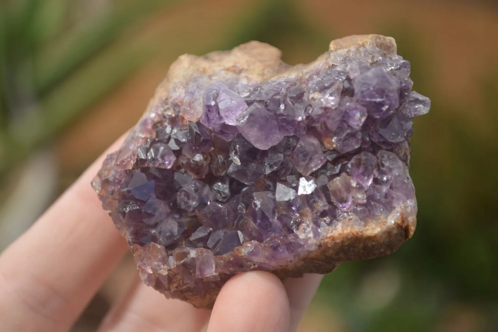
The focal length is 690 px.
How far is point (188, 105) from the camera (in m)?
0.144
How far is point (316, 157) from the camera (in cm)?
13.5
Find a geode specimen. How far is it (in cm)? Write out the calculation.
Pixel: (266, 165)
Endpoints: (114, 222), (428, 107)
Size in pixels = √((428 - 114)² + (222 - 107)²) = 334 px
Physical size ≈ 6.8 cm
Depth = focal length · physical size / size in pixels = 690 · 6.8 / 334 = 14.0 cm
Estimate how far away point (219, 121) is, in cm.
14.0
